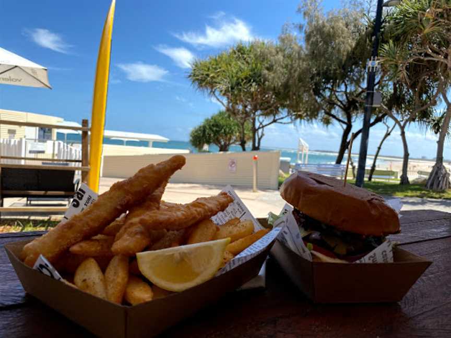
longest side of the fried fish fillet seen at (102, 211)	16.6 centimetres
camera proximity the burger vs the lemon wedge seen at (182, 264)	the lemon wedge
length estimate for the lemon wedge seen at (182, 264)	6.6 centimetres
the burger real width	12.0 centimetres
